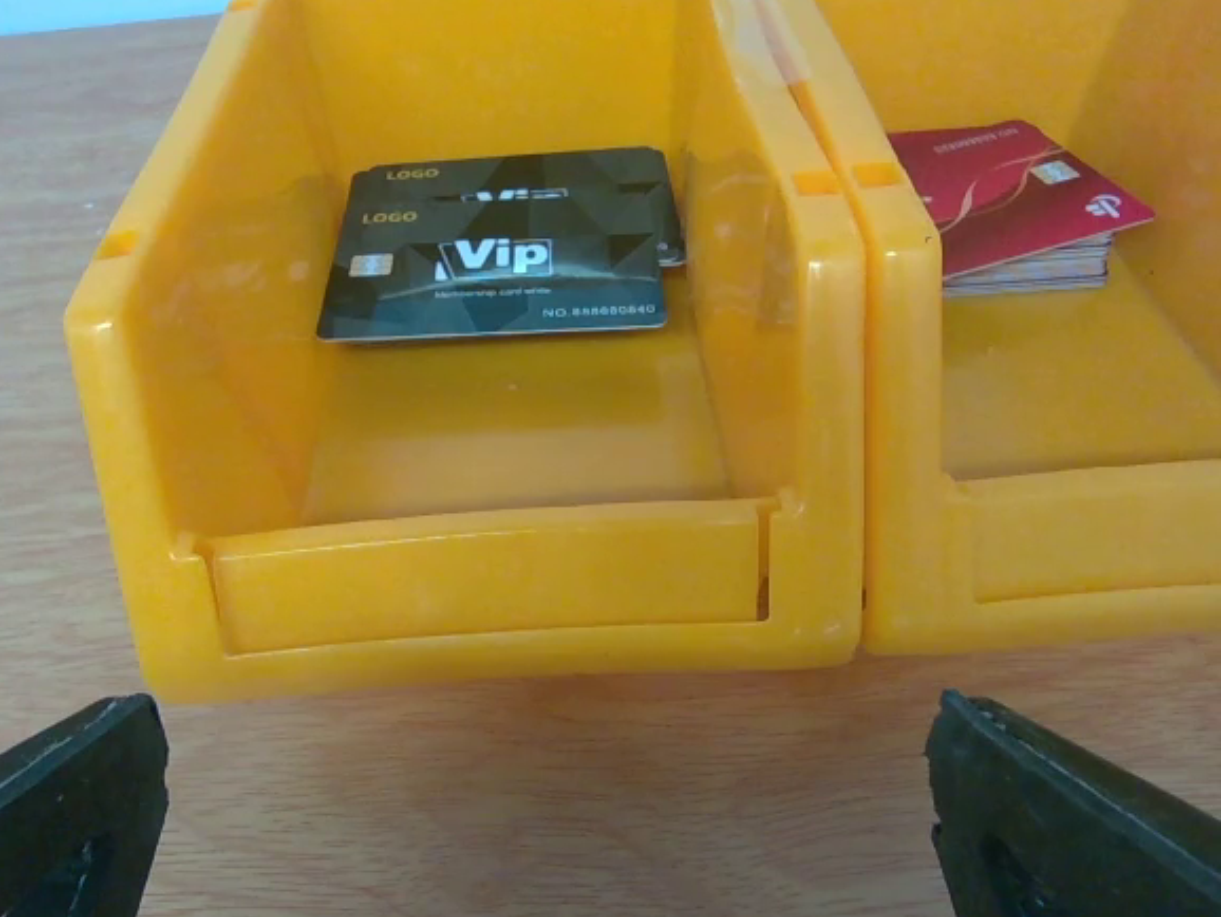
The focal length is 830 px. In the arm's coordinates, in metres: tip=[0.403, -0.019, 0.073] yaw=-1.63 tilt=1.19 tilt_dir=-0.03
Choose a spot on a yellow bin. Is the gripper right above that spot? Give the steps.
Yellow bin: at (415, 478)
Where the gripper would land: (571, 891)
Error right in the image ≈ -0.035 m
Error up in the image ≈ 0.089 m
Image right, in the arm's axes = (cos(yaw), sin(yaw)) = (cos(-1.63), sin(-1.63)) = (-0.059, -0.998)
Image up, in the arm's axes = (-sin(yaw), cos(yaw)) = (0.998, -0.059)
Move = error right × image right + error up × image up = -0.035 × (-0.059, -0.998) + 0.089 × (0.998, -0.059) = (0.091, 0.030) m
Goal = tip + move = (0.403, -0.019) + (0.091, 0.030) = (0.494, 0.011) m
Distance to move = √(0.091² + 0.030²) = 0.096 m
Lined up (within 0.02 m)? 0.096 ≥ 0.02, so no
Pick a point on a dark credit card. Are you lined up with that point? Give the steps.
Dark credit card: at (524, 267)
Where the gripper would land: (571, 891)
Error right in the image ≈ -0.007 m
Error up in the image ≈ 0.141 m
Image right, in the arm's axes = (cos(yaw), sin(yaw)) = (cos(-1.63), sin(-1.63)) = (-0.059, -0.998)
Image up, in the arm's axes = (-sin(yaw), cos(yaw)) = (0.998, -0.059)
Move = error right × image right + error up × image up = -0.007 × (-0.059, -0.998) + 0.141 × (0.998, -0.059) = (0.141, -0.001) m
Goal = tip + move = (0.403, -0.019) + (0.141, -0.001) = (0.544, -0.020) m
Distance to move = √(0.141² + (-0.001)²) = 0.141 m
Lined up (within 0.02 m)? 0.141 ≥ 0.02, so no
